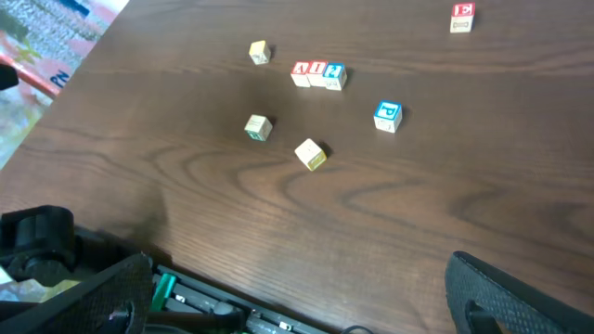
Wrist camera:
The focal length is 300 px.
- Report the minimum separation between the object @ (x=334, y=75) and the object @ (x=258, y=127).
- 11.2 centimeters.
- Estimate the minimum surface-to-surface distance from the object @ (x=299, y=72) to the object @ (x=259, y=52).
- 9.0 centimeters.
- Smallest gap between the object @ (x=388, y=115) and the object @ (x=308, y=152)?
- 8.3 centimeters.
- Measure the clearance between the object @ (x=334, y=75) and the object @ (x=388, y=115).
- 9.0 centimeters.
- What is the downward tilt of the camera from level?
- 56 deg.
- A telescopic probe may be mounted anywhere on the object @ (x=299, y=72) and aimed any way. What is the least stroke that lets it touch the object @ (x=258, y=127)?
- 8.8 centimeters.
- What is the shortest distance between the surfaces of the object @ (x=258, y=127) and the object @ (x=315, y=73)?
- 9.9 centimeters.
